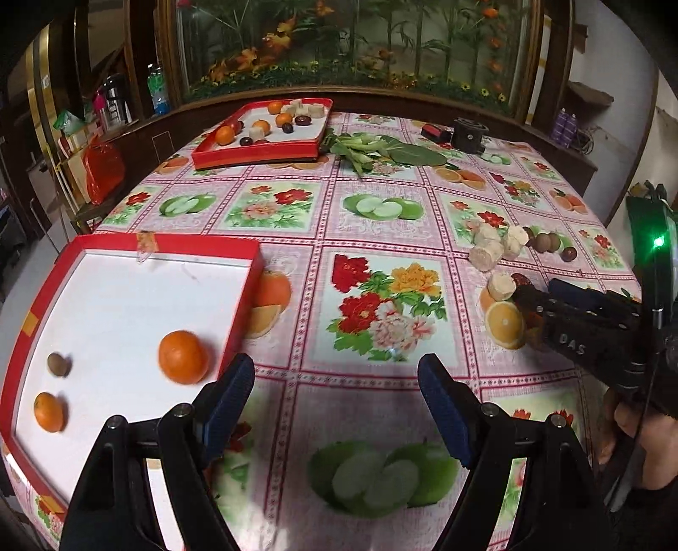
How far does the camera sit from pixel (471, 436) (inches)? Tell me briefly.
In this image, the depth of pixel (471, 436) is roughly 2.5 inches.
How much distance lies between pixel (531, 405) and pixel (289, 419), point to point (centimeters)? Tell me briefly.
The distance separating pixel (531, 405) and pixel (289, 419) is roughly 16.9 centimeters.
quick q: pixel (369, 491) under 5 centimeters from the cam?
no
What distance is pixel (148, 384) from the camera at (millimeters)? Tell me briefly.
The depth of pixel (148, 384) is 136 millimeters.
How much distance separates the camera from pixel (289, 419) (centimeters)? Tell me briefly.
Seen from the camera, pixel (289, 419) lies at a depth of 13.9 centimeters.
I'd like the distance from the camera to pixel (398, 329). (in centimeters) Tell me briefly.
The z-distance from the camera to pixel (398, 329) is 17.8 centimeters.
